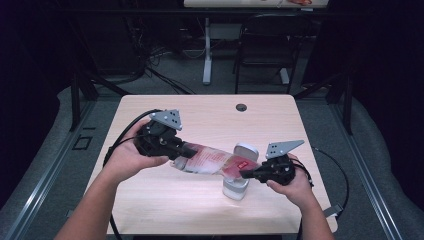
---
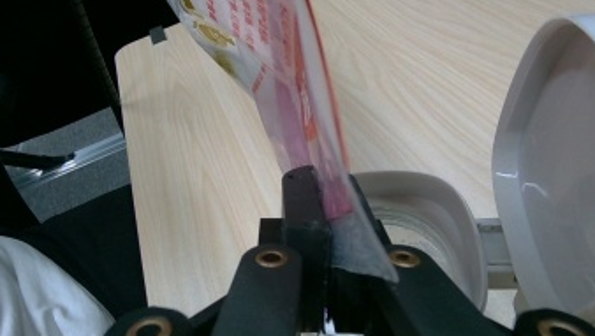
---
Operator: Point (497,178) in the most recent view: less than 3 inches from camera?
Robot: No.
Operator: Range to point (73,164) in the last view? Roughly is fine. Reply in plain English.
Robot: I'd say 53 inches.
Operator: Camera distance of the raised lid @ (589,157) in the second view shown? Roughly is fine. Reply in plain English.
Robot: Its depth is about 4 inches.
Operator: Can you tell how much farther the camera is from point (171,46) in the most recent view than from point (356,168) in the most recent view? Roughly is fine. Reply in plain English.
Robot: Around 8 inches, I think.
